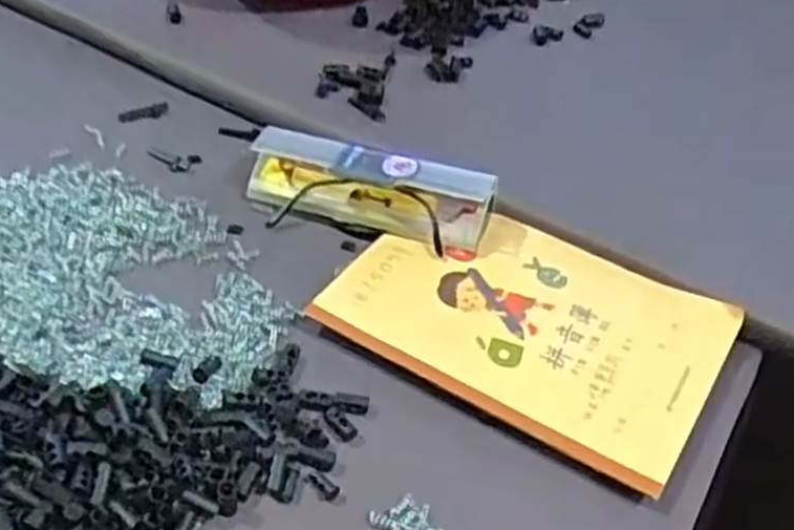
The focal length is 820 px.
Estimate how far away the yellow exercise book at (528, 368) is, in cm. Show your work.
Opposite edges: (361, 251), (699, 419)
Actual size ≈ 21.3 cm
Size in pixels = √((699 - 361)² + (419 - 251)²) = 377 px
Distance = focal length × actual size / size in pixels = 820 × 21.3 / 377 = 46.3 cm
